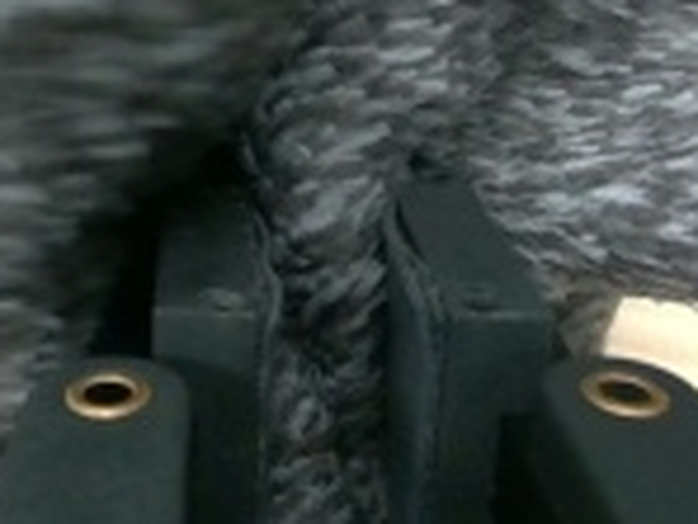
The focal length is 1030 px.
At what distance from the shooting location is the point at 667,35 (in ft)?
0.333

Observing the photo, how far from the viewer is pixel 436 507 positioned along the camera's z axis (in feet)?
0.271

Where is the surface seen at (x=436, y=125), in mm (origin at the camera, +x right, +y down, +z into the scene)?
(8, -13, 98)

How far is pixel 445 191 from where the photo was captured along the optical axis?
3.78 inches

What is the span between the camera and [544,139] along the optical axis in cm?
10.5

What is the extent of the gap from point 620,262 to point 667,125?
0.014 metres

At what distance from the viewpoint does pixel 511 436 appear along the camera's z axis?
79 millimetres

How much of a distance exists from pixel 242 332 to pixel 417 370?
0.047 feet

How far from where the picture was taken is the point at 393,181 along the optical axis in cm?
9.6

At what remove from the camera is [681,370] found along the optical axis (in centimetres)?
19.6

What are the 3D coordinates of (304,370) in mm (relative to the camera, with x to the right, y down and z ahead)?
(-4, 10, 93)

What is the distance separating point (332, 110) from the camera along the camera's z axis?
94mm

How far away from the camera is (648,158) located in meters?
0.102

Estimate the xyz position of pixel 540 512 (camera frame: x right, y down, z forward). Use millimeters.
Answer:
(13, 17, 76)
